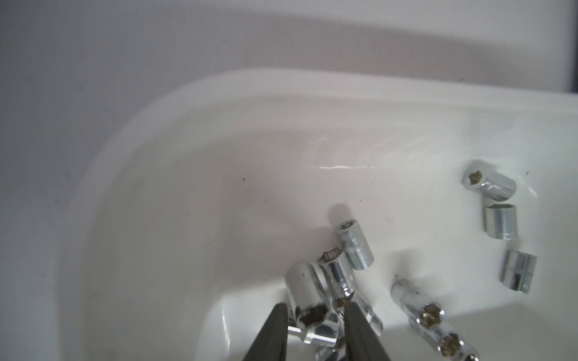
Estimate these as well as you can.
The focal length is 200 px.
Prompt: How far back from the lens is the socket located at column 306, row 294?
A) 202 mm
B) 108 mm
Response: B

Prompt: Give an estimate of the distance between pixel column 411, row 326 and the socket located at column 306, row 294.
A) 87 mm
B) 54 mm
Response: A

Prompt: Does pixel column 410, row 243 sit beyond the 67 mm mark from the camera?
A) Yes
B) No
Response: A

Prompt: Calculate the distance from pixel column 504, row 26 to pixel column 422, row 255.
A) 282 mm
B) 90 mm
C) 497 mm
D) 160 mm
Response: D

Prompt: Distance of pixel column 97, row 62 from the lens?
A) 99 mm
B) 69 mm
Response: A

Prompt: Estimate the camera's range to pixel column 411, row 326.
A) 291 mm
B) 607 mm
C) 1266 mm
D) 140 mm
Response: D

